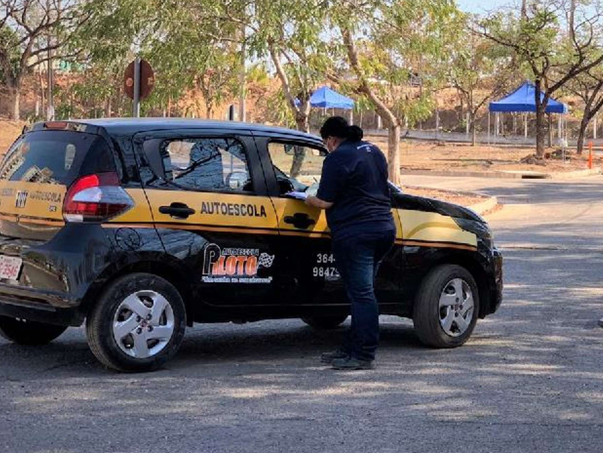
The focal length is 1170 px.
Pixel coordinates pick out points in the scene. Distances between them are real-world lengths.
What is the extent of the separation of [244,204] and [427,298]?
62.0 inches

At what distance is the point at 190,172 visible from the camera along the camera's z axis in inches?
303

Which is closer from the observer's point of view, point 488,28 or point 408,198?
point 408,198

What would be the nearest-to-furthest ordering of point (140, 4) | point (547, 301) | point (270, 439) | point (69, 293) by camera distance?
1. point (270, 439)
2. point (69, 293)
3. point (547, 301)
4. point (140, 4)

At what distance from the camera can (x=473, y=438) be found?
593cm

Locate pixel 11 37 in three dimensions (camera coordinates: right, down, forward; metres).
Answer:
(-11.87, -7.72, 48.07)

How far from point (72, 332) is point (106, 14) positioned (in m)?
14.6

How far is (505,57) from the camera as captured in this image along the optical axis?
1904 inches

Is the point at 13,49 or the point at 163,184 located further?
the point at 13,49

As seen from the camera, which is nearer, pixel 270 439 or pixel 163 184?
pixel 270 439

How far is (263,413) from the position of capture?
21.0ft

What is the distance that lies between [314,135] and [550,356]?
91.5 inches

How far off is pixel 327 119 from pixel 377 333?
4.77 feet

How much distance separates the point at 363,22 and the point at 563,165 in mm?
22125

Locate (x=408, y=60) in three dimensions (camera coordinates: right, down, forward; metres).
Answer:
(2.35, -3.65, 25.79)

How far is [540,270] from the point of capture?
13.7 metres

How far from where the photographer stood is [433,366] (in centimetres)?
794

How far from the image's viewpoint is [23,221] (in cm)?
755

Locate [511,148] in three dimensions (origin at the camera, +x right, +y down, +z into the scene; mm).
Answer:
(11246, -4180, 62869)

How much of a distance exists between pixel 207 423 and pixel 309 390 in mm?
1059

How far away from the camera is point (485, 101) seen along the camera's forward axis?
70.8 m

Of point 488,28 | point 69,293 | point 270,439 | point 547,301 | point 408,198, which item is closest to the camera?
point 270,439

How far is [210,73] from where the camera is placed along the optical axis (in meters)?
25.2
